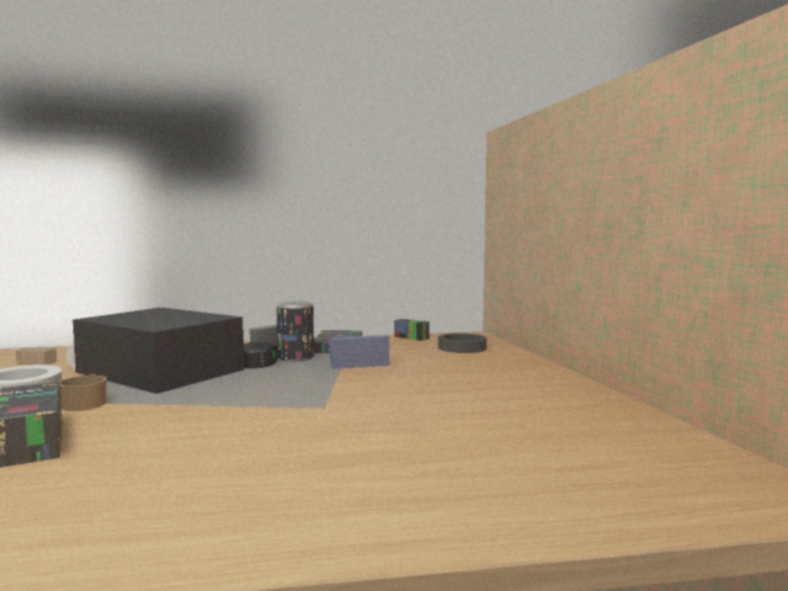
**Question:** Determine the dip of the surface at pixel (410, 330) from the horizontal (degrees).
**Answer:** About 90°.

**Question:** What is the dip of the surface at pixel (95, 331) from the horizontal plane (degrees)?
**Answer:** About 90°.

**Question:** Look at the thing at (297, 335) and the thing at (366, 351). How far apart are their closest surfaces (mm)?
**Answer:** About 72 millimeters.

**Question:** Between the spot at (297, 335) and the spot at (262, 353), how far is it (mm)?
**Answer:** About 82 millimeters.

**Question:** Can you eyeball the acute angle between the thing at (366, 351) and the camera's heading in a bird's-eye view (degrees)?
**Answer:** About 73°.

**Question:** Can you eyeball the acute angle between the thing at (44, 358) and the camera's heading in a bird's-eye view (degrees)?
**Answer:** About 82°.

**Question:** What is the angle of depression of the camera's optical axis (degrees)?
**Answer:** About 7°.

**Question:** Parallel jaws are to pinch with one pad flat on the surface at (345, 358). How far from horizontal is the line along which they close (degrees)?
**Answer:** About 0°.

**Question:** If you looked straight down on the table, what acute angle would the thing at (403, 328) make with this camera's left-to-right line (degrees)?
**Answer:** About 35°.

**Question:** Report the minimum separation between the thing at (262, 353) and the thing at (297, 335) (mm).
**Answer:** About 9 millimeters.

